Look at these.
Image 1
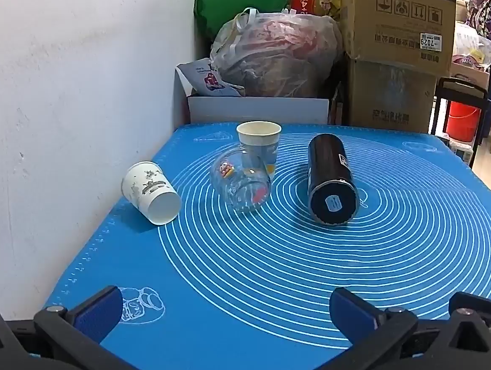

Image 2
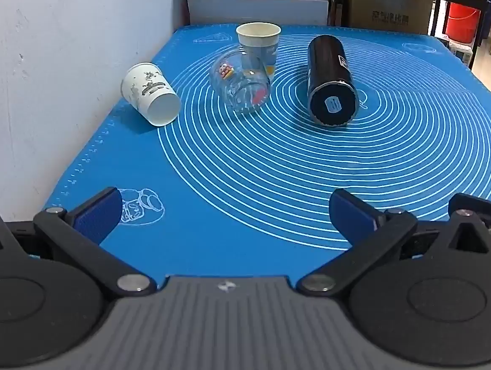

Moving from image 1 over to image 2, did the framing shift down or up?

down

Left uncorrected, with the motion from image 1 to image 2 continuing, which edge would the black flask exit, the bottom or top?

top

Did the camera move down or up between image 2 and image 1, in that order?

up

